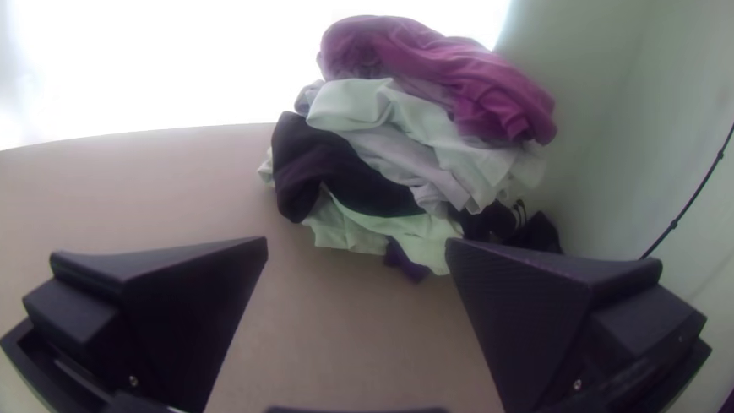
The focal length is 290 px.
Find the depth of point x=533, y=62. Roughly 0.727 m.
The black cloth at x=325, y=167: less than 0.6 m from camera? yes
